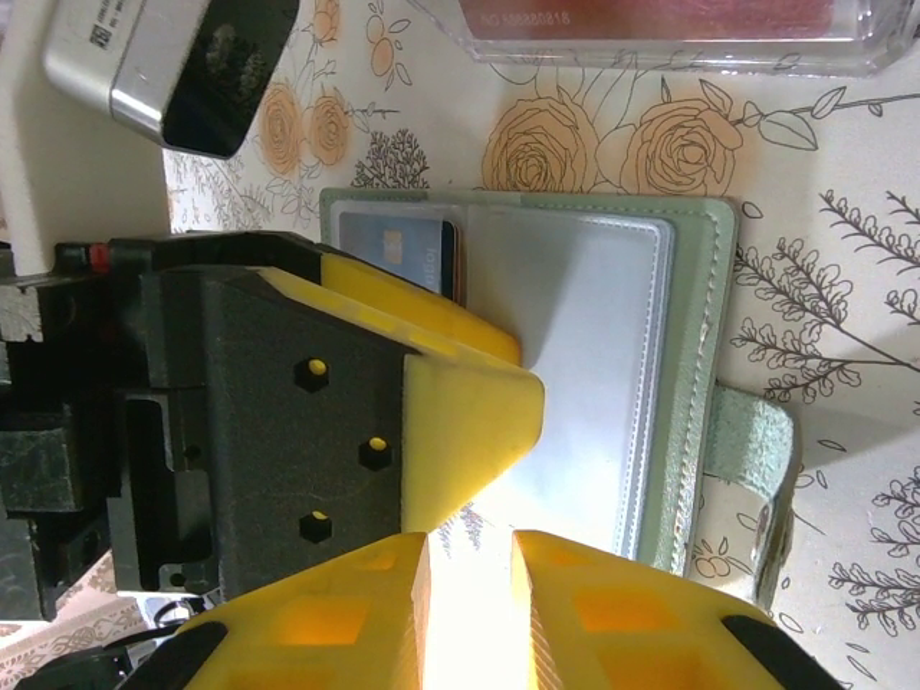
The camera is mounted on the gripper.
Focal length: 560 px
If this image loads line by line from the bottom up, which of the blue credit card near column 413, row 247 or the red card near column 496, row 20 appears on screen first?
=> The blue credit card.
If pixels are streamed from the bottom row upward, does the blue credit card near column 413, row 247 arrive before the red card near column 496, row 20?
=> Yes.
